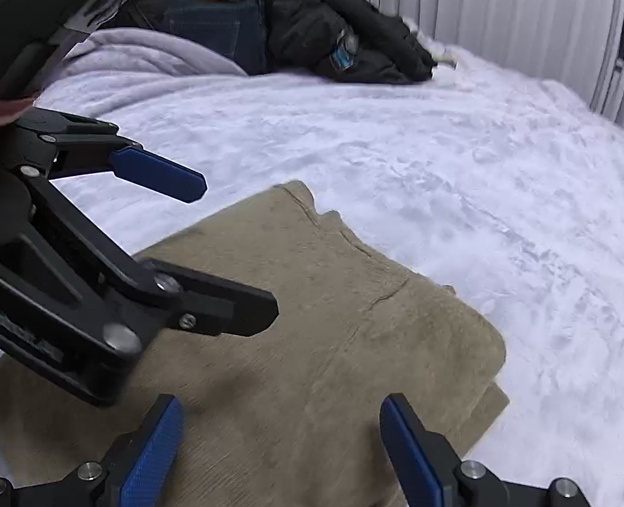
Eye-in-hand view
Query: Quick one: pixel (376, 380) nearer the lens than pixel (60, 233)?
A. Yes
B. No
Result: B
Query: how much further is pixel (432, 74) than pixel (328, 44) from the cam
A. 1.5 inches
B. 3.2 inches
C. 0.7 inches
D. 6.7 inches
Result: D
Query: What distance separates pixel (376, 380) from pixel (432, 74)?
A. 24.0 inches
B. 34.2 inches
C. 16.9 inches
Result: B
